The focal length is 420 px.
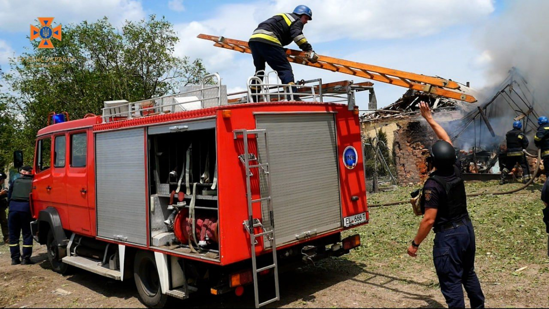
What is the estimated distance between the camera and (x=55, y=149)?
313 inches

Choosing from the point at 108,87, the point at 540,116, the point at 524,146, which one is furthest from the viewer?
the point at 108,87

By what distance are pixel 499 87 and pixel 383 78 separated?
1084cm

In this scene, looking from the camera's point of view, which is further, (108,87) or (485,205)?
(108,87)

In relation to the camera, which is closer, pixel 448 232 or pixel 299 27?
pixel 448 232

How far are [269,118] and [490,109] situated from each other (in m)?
12.7

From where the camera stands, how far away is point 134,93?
19.5m

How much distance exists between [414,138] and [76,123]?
474 inches

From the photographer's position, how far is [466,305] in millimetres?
5086

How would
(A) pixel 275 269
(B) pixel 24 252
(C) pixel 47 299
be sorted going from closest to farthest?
(A) pixel 275 269 < (C) pixel 47 299 < (B) pixel 24 252

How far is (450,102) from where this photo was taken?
18016 mm

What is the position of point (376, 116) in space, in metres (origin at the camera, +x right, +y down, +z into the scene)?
(5.16, -1.94, 21.41)

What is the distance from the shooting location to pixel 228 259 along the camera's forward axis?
4668mm

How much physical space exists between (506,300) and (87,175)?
6.26m

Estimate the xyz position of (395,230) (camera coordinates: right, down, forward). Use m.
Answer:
(2.43, 1.51, 8.49)

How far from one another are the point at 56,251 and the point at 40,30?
15.8 metres

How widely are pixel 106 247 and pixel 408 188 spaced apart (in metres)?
10.6

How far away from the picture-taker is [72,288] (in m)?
7.18

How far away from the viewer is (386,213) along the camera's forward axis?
1007cm

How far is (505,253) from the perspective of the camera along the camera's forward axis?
677cm

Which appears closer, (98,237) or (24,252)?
(98,237)

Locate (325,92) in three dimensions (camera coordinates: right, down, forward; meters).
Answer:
(0.77, -0.93, 6.36)

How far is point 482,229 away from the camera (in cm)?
772
